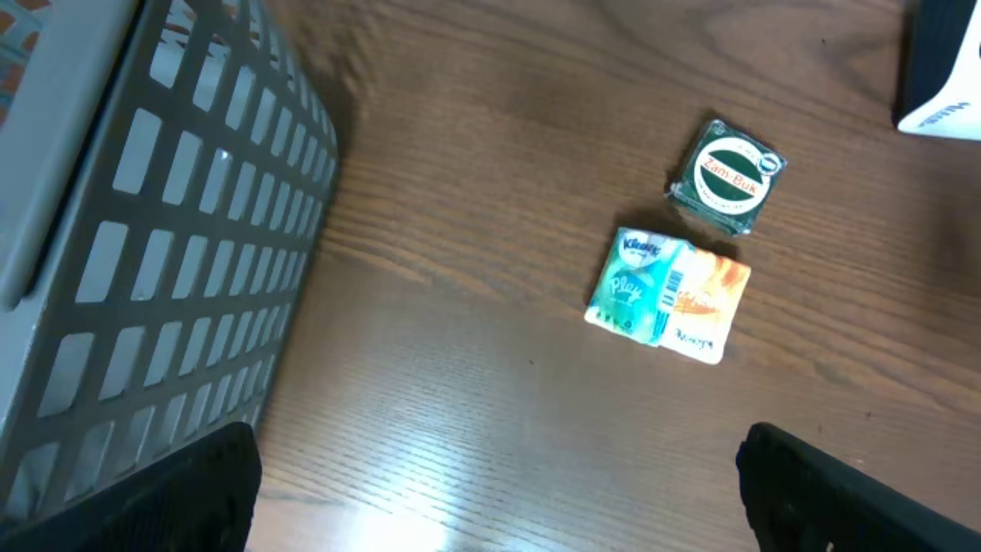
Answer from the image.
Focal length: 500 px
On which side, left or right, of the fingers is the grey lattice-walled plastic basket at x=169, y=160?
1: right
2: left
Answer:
2
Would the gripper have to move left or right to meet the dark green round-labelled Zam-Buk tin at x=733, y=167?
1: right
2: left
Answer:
1
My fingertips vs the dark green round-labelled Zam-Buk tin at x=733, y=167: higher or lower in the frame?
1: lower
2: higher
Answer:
1
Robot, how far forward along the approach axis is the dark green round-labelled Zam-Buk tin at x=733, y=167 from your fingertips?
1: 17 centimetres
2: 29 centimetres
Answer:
2
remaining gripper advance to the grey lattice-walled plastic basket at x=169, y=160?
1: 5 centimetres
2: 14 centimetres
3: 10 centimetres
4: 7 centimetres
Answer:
3
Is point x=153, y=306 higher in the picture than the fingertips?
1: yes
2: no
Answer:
1
